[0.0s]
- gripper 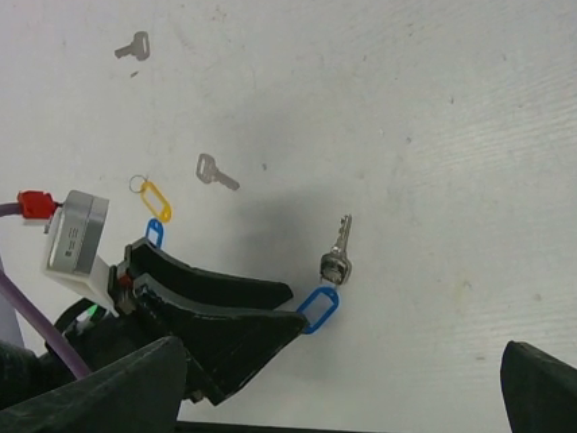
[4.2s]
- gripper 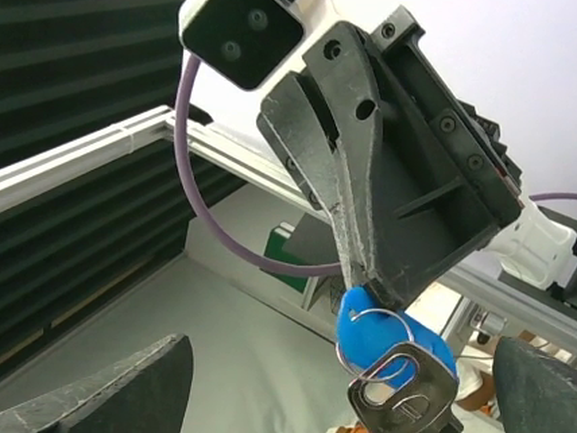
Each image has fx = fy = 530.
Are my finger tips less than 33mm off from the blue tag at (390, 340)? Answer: yes
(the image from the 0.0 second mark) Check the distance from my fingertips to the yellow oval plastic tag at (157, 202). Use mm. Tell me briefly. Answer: Looks like 416mm.
